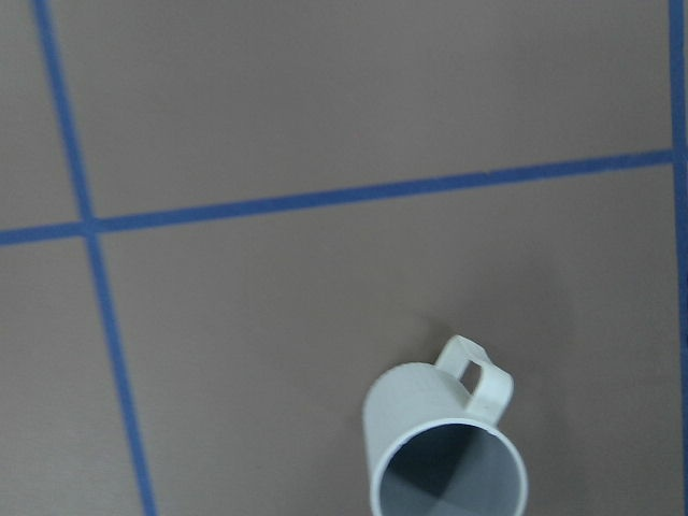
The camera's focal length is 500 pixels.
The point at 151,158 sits 294 mm from the camera.
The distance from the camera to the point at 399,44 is 286 mm.
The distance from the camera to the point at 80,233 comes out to 301 mm.
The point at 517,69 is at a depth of 291 mm.
